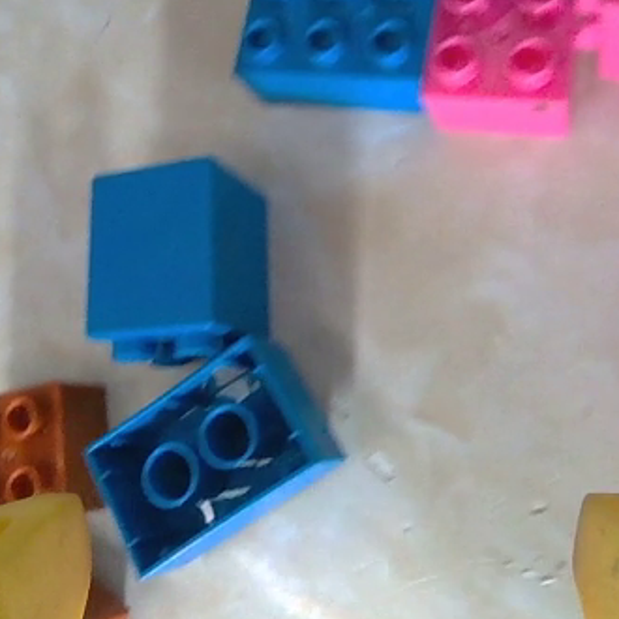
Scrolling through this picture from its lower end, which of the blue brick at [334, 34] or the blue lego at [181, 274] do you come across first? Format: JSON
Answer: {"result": "the blue lego"}
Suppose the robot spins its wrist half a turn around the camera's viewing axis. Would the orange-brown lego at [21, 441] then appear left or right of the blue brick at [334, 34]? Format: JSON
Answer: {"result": "right"}
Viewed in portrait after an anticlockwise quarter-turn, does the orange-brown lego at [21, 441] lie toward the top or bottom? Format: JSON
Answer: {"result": "bottom"}
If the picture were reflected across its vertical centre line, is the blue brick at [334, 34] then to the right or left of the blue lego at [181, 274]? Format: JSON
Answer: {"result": "left"}
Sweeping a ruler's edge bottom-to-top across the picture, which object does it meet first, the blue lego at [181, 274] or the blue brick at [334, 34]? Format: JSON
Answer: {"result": "the blue lego"}
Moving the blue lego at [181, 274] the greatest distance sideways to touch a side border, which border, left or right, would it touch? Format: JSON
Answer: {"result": "right"}
